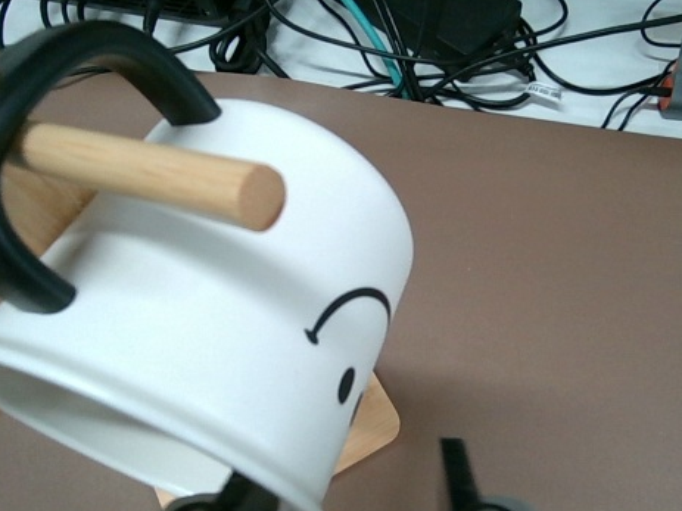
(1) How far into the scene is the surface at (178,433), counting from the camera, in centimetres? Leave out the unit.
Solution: 10.8
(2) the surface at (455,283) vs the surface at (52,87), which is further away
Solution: surface at (455,283)
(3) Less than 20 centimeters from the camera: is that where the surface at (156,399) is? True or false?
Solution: True.
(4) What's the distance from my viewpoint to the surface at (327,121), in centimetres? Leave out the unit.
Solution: 48.6
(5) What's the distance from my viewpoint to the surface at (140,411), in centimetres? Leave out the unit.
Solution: 10.7
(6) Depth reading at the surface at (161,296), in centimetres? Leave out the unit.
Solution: 11.7
